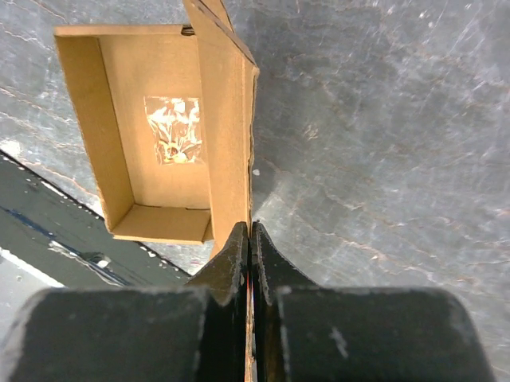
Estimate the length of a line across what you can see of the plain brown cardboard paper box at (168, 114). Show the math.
Real size ≈ 18.2 cm
Opposite edges: (150, 25), (196, 243)
Size in the image = √((196 - 150)² + (243 - 25)²) = 223 px
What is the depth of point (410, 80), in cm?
26.9
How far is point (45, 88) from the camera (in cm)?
30.5
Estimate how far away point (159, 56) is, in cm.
26.4
